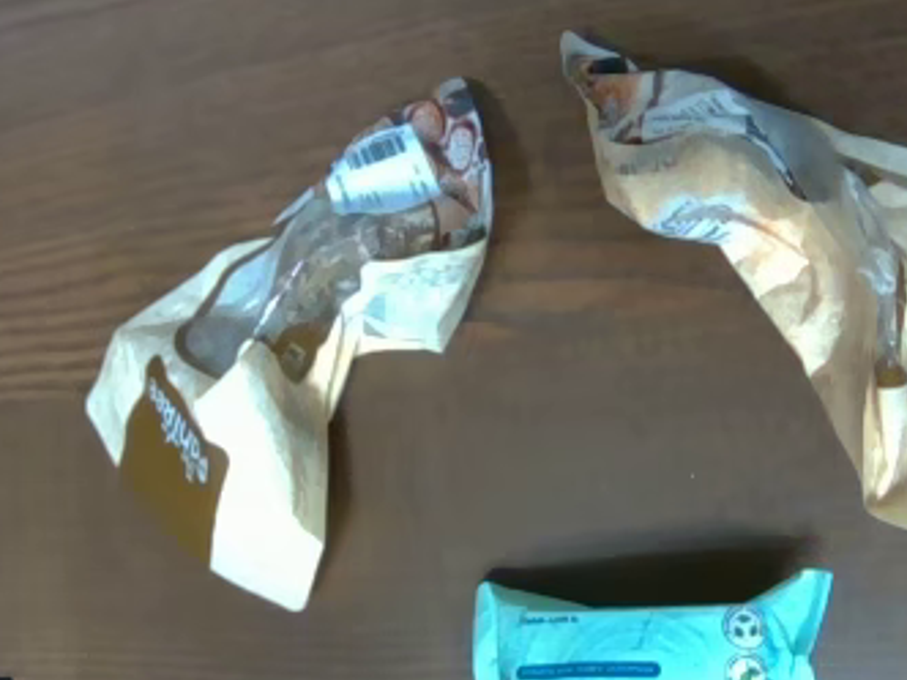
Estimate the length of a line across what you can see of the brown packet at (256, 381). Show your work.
Physical size ≈ 19.8 cm
Edges: (175, 532), (407, 105)
Size in the image = sqrt((407 - 175)^2 + (532 - 105)^2) = 486 px
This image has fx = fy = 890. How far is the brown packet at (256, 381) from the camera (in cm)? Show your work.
Distance from the camera = focal length * physical size / size in the image = 890 * 19.8 / 486 = 36.3 cm
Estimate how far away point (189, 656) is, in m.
0.390
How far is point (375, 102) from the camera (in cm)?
38.8
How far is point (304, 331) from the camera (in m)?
0.350
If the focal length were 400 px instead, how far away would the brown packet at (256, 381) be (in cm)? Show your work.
Distance from the camera = focal length * physical size / size in the image = 400 * 19.8 / 486 = 16.3 cm
